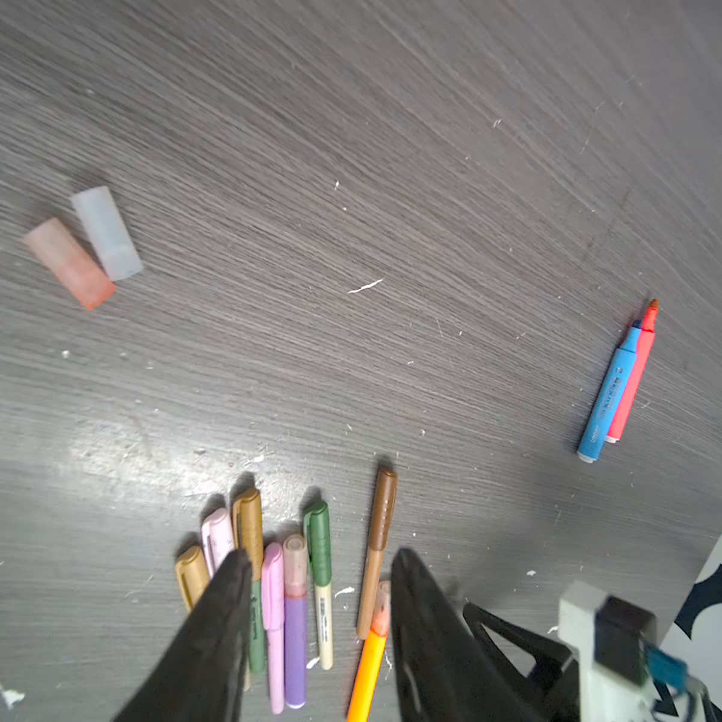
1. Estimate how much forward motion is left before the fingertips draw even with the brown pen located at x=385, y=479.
0.144 m along the approach axis.
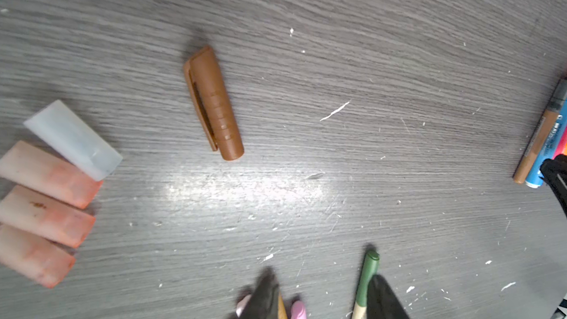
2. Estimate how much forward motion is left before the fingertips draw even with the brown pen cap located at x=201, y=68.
0.070 m along the approach axis.
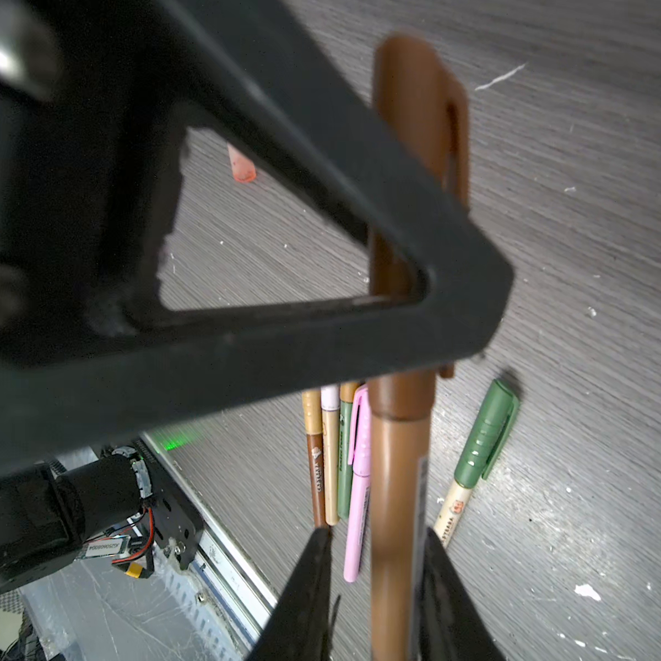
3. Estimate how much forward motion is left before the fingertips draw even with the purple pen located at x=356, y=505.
0.109 m along the approach axis.
